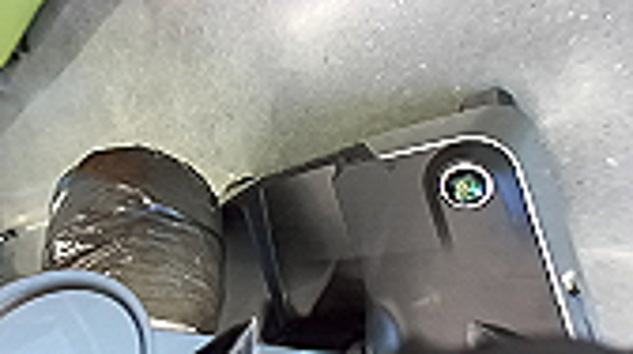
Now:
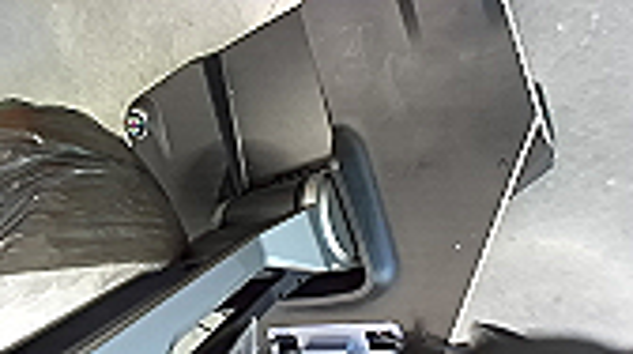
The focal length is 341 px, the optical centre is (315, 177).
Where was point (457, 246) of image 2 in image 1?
out of view
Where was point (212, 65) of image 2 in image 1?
[254, 203]
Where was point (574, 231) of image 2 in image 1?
out of view
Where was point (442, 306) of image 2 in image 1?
out of view
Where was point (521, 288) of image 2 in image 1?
out of view
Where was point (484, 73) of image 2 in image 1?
[517, 290]
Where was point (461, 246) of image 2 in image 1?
out of view
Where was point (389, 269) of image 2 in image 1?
out of view
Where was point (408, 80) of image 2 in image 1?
[441, 277]
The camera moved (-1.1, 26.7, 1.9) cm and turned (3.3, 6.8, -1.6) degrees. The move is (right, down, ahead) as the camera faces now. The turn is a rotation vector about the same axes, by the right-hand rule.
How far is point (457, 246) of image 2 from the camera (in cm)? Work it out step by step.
In image 1: out of view, so can't triangulate
Estimated depth ≈ 39.8 cm
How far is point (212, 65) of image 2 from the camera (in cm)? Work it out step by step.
In image 1: (254, 203)
Lens distortion: small
Without the rotation = (254, 203) rotated by (-3.3, -6.8, 1.6) degrees = (210, 222)
Disparity in y = 222 - 65 = 157 px
Pixels from centre = 222 - 177 = 45 px
Depth = (focal length × move down - pixels from centre × move ahead) / disparity = (341 × 26.7 - 45 × 1.9) / 157 = (9104.7 - 85.5) / 157 = 9019.2 / 157 = 57.4 cm
